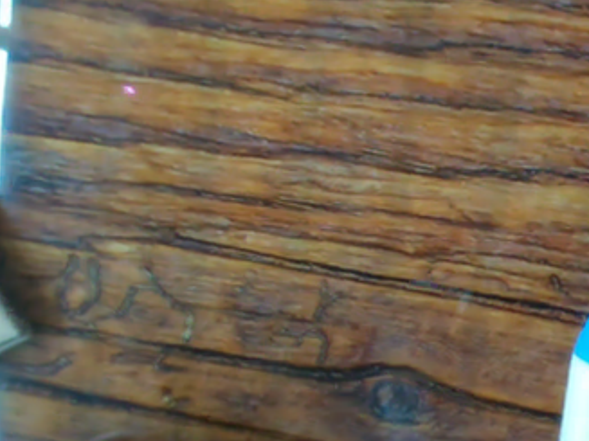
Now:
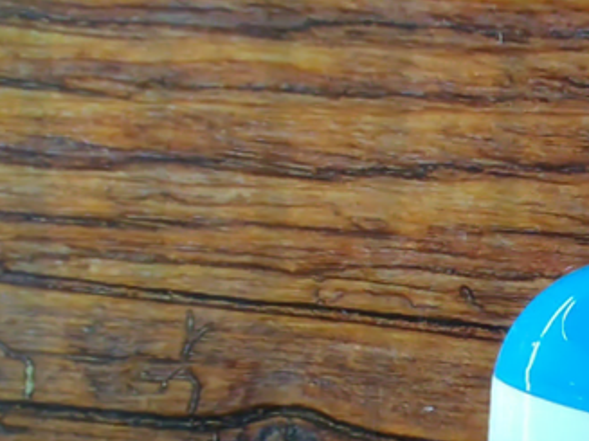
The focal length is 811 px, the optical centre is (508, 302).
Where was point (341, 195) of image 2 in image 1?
[456, 191]
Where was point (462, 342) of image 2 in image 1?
[547, 323]
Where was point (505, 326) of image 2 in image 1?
[586, 312]
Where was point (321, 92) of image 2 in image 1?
[446, 103]
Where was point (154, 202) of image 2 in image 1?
[302, 187]
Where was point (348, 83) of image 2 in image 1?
[470, 96]
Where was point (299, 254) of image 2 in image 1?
[417, 239]
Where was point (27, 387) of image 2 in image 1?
[186, 334]
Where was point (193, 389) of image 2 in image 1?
[322, 346]
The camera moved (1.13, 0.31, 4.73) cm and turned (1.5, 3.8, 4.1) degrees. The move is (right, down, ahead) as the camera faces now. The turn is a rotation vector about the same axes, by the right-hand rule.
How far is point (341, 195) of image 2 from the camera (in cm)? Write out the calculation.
Match in image 1: (456, 191)
Lens distortion: small
Without the rotation = (456, 191) rotated by (-1.5, -3.8, -4.1) degrees = (395, 218)
Disparity in x = 395 − 341 = 54 px
Pixels from centre = 395 − 508 = -113 px
Depth = (focal length × move right − pixels from centre × move ahead) ÷ disparity = (811 × 1.13 − (-113) × 4.73) ÷ 54 = (916.43 − (-534.49)) ÷ 54 = 1450.92 ÷ 54 = 26.9 cm
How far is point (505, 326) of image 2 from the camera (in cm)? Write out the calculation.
Match in image 1: (586, 312)
Lens distortion: small
Without the rotation = (586, 312) rotated by (-1.5, -3.8, -4.1) degrees = (533, 329)
Disparity in x = 533 − 505 = 28 px
Pixels from centre = 533 − 508 = 25 px
Depth = (focal length × move right − pixels from centre × move ahead) ÷ disparity = (811 × 1.13 − 25 × 4.73) ÷ 28 = (916.43 − 118.25) ÷ 28 = 798.18 ÷ 28 = 28.5 cm
